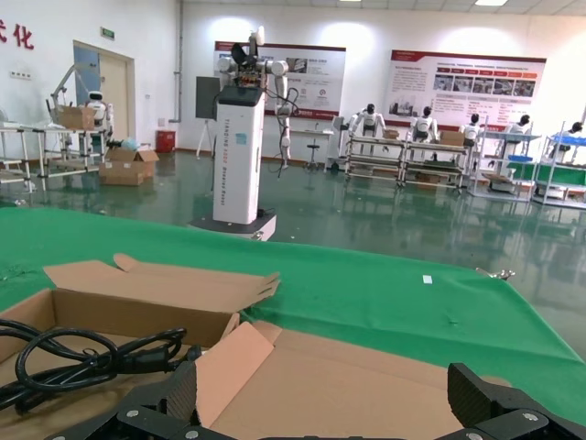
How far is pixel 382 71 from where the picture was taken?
20.376 ft

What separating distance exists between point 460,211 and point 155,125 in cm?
545.4

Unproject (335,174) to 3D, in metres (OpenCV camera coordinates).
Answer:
(0.713, -0.833, 6.315)

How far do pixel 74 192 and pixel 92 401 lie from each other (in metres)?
4.518

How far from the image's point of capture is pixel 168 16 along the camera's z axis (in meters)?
6.579

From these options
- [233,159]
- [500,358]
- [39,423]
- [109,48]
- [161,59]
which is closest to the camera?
[39,423]

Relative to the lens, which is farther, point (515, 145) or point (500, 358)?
point (515, 145)

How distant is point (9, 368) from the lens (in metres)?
0.378

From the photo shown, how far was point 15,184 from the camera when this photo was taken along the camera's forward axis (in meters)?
4.152

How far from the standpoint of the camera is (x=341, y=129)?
636.5 cm

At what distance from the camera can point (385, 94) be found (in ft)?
20.649

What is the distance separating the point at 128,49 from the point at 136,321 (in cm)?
671.6

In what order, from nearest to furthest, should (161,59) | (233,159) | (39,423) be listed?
1. (39,423)
2. (233,159)
3. (161,59)

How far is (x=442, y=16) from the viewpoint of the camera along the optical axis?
588.9cm

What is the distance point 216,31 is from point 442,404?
288.54 inches

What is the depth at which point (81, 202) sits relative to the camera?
3815mm

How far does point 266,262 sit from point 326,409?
0.401m

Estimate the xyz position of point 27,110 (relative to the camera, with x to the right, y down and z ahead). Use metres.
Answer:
(-3.497, -1.462, 4.643)

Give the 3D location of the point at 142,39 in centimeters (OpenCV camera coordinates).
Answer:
(-263.2, -314.3, 613.0)

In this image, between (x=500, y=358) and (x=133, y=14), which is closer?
(x=500, y=358)

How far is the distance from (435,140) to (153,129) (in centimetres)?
502.8

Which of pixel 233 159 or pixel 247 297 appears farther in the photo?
pixel 233 159

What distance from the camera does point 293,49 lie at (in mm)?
6293
